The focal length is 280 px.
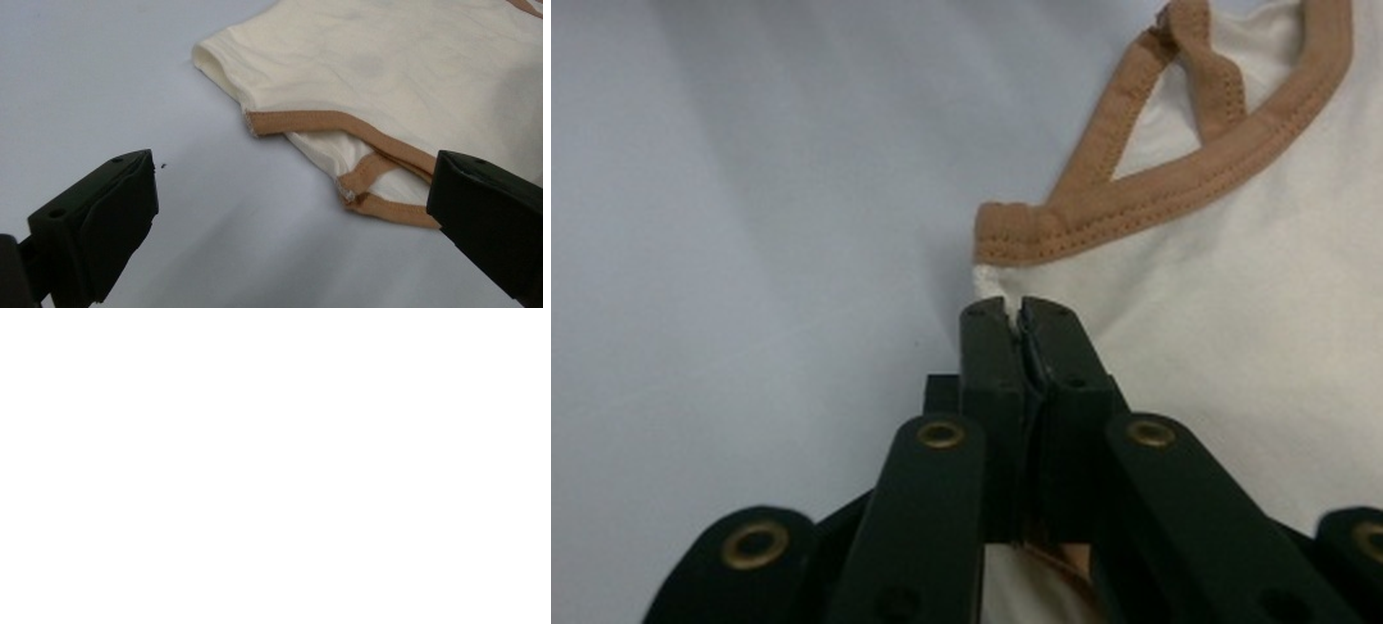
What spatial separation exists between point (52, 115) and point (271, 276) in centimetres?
13.8

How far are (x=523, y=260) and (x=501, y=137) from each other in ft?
0.459

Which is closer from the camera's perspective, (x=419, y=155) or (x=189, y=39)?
(x=419, y=155)

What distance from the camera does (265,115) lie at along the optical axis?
0.477 feet

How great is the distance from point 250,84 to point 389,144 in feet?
0.277

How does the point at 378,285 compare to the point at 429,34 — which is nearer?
the point at 378,285

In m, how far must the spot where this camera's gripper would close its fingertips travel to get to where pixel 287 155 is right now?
0.034

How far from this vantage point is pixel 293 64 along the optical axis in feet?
0.579

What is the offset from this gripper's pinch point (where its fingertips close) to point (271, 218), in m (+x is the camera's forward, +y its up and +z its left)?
(0.017, -0.028, 0.010)

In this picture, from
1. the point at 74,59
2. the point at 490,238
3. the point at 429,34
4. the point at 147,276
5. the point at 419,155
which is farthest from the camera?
the point at 429,34

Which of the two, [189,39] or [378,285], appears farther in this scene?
[189,39]

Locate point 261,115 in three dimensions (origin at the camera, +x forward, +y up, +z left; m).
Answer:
(0.145, 0.020, 0.005)

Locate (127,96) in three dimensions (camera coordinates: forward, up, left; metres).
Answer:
(0.154, 0.032, 0.080)

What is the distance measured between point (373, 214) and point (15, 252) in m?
0.127

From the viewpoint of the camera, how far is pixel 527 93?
189mm

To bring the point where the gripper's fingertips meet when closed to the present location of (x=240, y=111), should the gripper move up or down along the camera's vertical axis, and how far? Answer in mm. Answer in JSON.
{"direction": "up", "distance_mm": 26}

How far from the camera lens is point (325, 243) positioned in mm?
126

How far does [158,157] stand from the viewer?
0.452 ft

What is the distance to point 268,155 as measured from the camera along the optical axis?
144 mm

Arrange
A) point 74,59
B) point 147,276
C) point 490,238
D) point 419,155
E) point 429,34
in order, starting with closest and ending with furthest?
point 490,238
point 147,276
point 419,155
point 74,59
point 429,34

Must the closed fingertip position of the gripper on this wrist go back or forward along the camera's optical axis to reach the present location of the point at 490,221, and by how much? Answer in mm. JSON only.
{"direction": "back", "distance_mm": 45}

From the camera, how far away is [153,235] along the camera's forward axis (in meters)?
0.120

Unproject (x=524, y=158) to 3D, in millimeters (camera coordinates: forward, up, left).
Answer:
(161, -3, -148)

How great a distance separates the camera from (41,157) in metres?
0.133

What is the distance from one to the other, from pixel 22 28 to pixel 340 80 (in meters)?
0.199

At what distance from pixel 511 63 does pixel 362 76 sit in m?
0.120

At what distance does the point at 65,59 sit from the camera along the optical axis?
0.533ft
